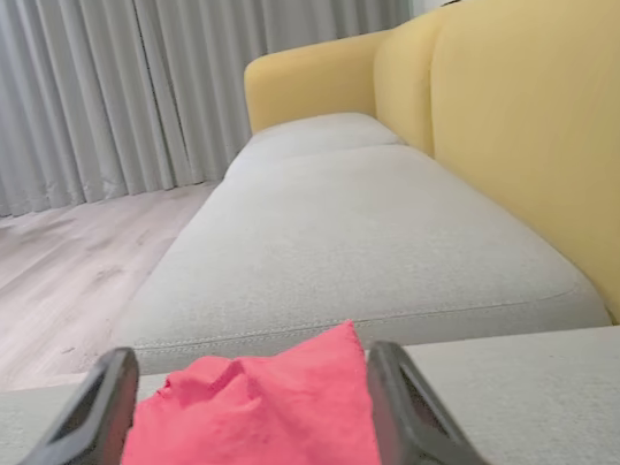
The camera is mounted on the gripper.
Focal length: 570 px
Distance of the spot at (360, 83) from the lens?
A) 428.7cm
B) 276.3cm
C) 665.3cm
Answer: B
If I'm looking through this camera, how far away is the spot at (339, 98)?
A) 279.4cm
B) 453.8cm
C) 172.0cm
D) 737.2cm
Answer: A
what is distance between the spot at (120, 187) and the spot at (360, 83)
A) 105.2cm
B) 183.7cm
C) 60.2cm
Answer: B
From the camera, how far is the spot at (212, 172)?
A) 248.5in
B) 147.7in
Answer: B
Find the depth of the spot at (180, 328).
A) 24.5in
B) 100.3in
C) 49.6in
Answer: A
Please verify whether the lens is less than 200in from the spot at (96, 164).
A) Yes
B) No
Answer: A
